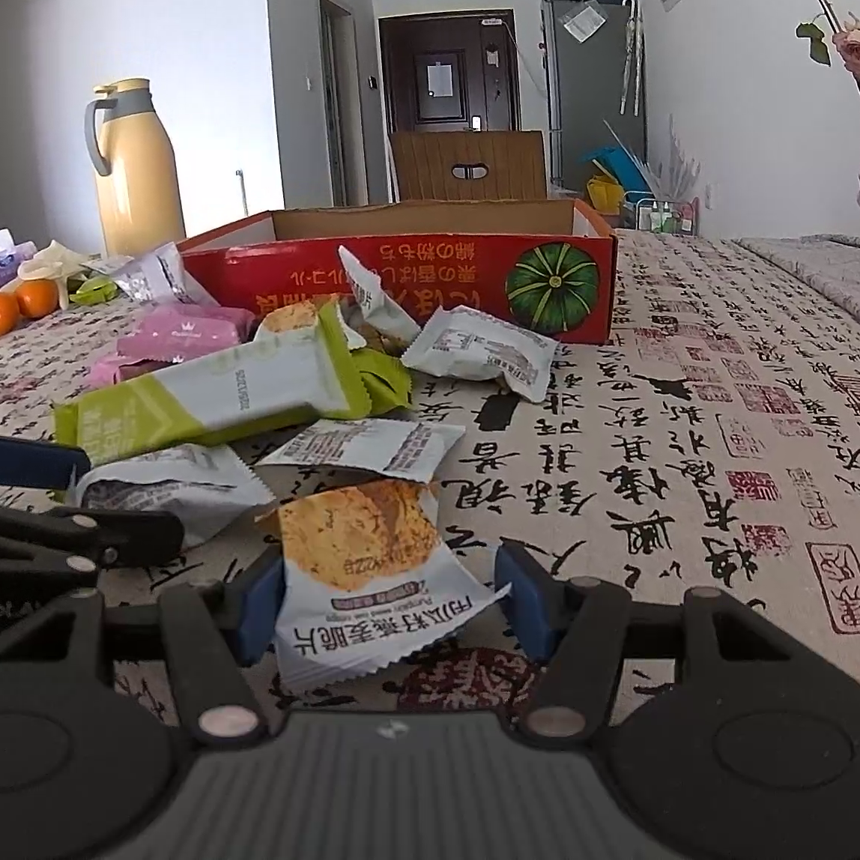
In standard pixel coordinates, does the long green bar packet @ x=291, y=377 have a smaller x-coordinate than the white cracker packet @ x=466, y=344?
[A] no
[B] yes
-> B
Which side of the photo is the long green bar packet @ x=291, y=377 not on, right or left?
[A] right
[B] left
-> A
